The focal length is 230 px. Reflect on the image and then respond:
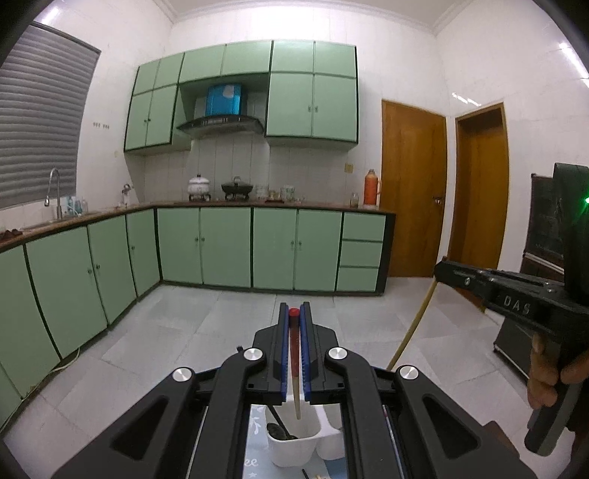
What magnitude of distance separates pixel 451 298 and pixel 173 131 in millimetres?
3208

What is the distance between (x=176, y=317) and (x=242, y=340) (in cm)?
56.9

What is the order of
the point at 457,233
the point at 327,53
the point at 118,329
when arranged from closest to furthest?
the point at 118,329, the point at 327,53, the point at 457,233

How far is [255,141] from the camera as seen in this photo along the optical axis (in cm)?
221.3

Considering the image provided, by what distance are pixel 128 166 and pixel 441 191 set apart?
3.564 metres

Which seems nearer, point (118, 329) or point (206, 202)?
point (118, 329)

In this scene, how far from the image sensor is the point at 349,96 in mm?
1688

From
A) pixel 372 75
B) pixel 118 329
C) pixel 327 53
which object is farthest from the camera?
pixel 372 75

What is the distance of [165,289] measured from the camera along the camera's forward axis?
1.872 m

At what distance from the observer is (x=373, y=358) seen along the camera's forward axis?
117.2cm

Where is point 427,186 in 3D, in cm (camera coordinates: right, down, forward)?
(152.4, -62.6, 227.8)

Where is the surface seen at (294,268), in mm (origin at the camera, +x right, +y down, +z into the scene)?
(0, 243, 1927)

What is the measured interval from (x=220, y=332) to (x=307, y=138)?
1640 millimetres

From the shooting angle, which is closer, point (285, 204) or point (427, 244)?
point (285, 204)

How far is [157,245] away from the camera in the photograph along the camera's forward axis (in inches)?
74.28

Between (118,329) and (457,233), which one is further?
(457,233)

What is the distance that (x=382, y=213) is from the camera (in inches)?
71.16

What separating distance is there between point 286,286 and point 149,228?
1.339 meters

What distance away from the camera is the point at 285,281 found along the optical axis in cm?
195.4

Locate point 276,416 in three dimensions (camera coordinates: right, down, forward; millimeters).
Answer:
(-23, 233, 238)

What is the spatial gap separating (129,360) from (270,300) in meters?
1.222

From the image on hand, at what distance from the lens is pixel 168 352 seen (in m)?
1.079

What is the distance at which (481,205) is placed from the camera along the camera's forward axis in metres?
1.858
